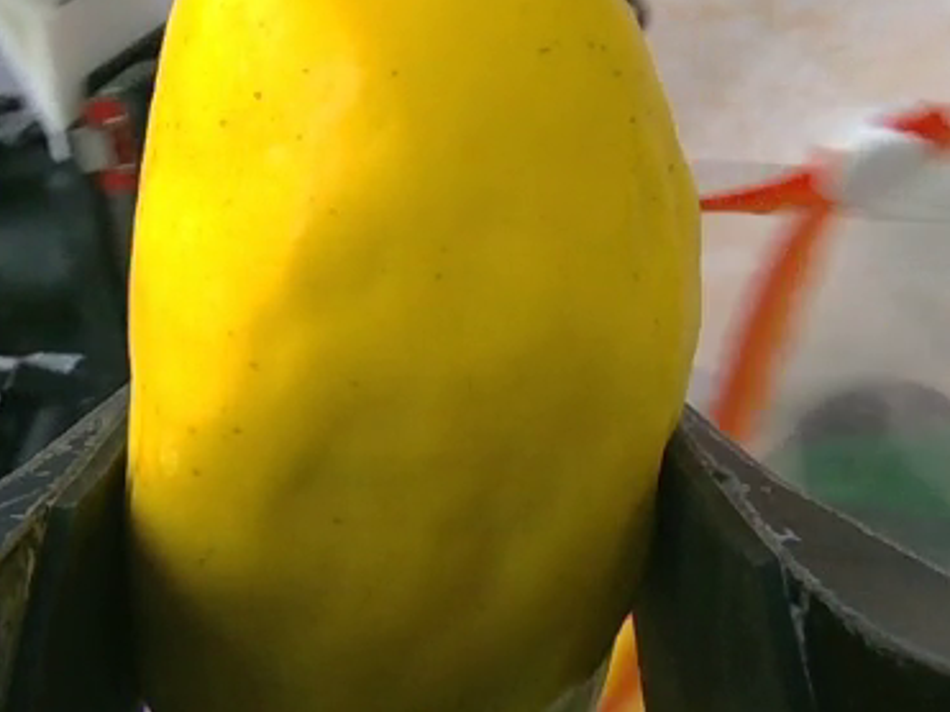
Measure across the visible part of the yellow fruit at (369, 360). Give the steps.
Actual size ≈ 5.6 cm
Opposite edges: (130, 357), (688, 366)
Apparent size = √((688 - 130)² + (366 - 357)²) = 558 px
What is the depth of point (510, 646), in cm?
11.1
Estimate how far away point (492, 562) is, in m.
0.107
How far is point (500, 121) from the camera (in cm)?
9.7
